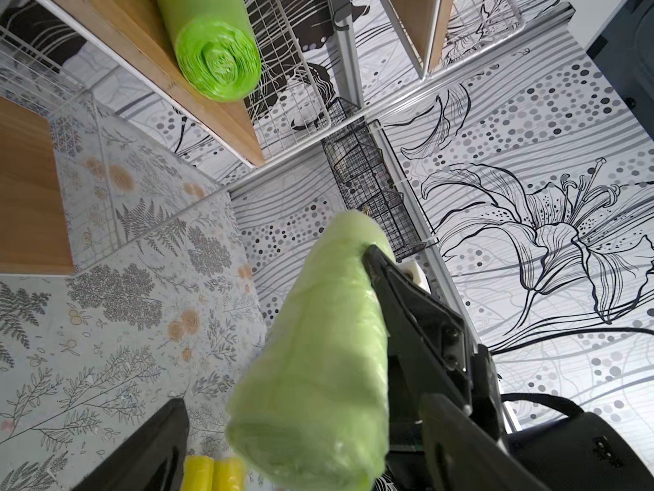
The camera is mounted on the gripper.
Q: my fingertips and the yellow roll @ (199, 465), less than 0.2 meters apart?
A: no
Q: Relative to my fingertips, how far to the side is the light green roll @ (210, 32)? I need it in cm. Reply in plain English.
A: The off-center distance of the light green roll @ (210, 32) from the gripper centerline is 4.7 centimeters to the left.
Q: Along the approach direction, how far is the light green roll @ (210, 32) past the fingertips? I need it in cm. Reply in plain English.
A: Ignoring sideways offset, the light green roll @ (210, 32) is ahead of the fingertips along the approach axis by 11.1 centimeters.
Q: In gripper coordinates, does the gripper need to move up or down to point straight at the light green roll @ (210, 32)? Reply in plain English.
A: For pointing at the light green roll @ (210, 32), the required vertical shift in gripper coordinates is up.
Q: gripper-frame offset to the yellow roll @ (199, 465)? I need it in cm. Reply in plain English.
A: In the gripper's own frame, the offset from the fingertips to the yellow roll @ (199, 465) is 11.9 centimeters to the left, 26.8 centimeters down and 12.1 centimeters forward.
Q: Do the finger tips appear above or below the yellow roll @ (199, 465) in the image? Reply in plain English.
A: The finger tips appear above the yellow roll @ (199, 465) in the image.
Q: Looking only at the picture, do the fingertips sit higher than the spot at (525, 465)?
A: Yes.
